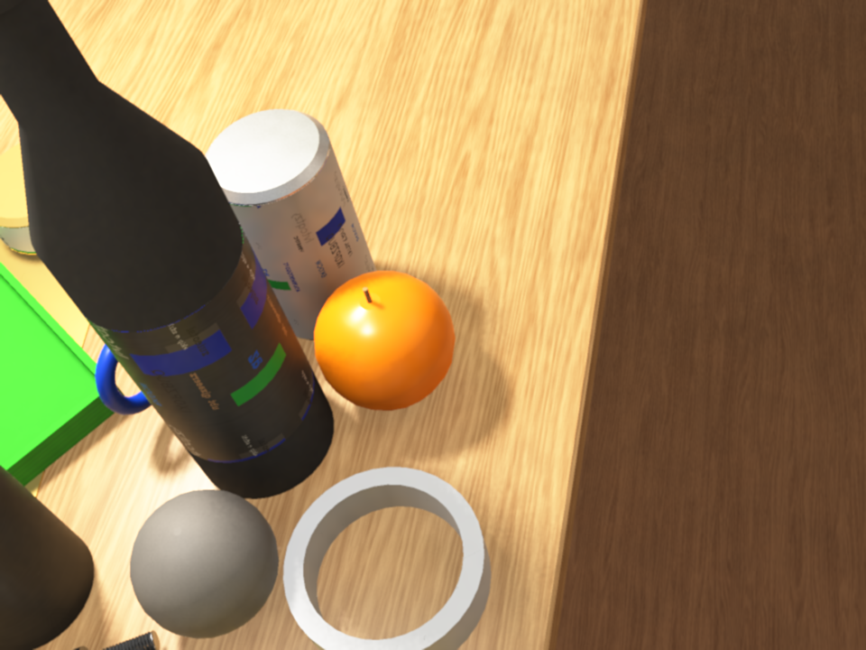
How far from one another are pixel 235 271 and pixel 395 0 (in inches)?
16.15

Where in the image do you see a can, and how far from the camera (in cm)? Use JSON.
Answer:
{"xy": [292, 208], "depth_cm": 49.0}

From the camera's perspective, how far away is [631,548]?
1273 millimetres

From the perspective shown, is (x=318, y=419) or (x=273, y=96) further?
(x=273, y=96)

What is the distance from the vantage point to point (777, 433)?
133.0cm

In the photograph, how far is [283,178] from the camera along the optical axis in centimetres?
48.4

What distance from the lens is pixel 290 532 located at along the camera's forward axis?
0.51 metres

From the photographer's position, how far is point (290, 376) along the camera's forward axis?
0.48 meters

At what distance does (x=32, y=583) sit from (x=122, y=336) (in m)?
0.14

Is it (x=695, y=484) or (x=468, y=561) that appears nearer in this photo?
(x=468, y=561)

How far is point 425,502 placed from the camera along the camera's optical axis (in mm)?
493

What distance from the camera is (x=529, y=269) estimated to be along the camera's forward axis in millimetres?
581

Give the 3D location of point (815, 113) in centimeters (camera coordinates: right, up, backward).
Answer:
(62.9, 34.8, -165.4)

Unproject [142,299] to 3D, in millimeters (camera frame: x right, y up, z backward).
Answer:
(-113, 10, -390)

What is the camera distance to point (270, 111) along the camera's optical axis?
1.692 ft

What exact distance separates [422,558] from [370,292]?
0.435ft

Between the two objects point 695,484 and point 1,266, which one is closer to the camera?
point 1,266

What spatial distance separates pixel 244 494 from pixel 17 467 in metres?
0.13
